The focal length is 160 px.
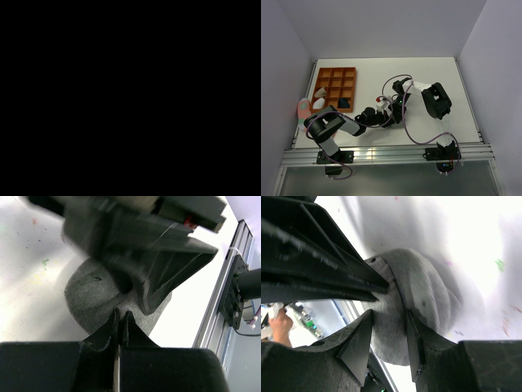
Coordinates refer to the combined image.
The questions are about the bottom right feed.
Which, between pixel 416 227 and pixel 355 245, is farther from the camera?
pixel 355 245

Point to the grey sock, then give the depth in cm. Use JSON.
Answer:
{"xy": [424, 290], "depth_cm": 12.0}

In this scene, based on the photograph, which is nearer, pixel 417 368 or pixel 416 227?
pixel 417 368

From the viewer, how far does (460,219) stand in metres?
0.09

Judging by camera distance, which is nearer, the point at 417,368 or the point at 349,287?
the point at 417,368

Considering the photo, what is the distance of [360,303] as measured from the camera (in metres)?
0.25

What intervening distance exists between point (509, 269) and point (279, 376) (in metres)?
0.11

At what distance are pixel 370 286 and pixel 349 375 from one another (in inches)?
2.39

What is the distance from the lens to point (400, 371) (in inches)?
11.11

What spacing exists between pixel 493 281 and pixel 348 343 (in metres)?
0.09

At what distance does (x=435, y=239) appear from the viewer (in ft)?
0.35

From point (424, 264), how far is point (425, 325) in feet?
0.14

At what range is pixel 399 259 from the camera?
132 millimetres

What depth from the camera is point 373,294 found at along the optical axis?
0.13 metres

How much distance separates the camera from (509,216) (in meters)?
0.07

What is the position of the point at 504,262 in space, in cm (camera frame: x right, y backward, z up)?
(5.9, -8.6, 1.6)

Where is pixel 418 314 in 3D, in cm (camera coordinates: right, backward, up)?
(2.0, -13.4, -1.7)

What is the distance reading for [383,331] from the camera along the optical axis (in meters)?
0.14
